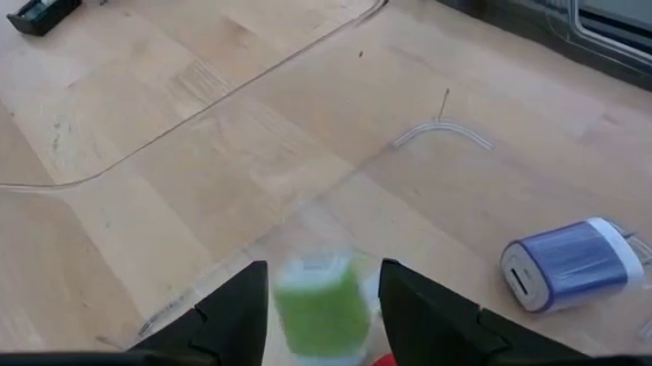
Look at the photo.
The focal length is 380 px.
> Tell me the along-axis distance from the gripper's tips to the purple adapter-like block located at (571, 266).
Roughly 0.031 m
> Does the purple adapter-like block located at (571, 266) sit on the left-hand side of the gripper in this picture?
No
